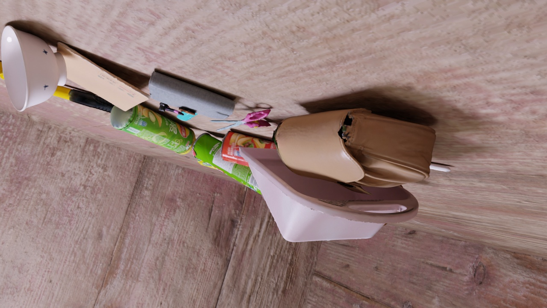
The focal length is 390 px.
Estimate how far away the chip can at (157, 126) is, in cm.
90.9
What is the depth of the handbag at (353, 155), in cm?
51.2
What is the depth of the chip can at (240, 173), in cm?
94.9
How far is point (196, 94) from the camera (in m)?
0.609
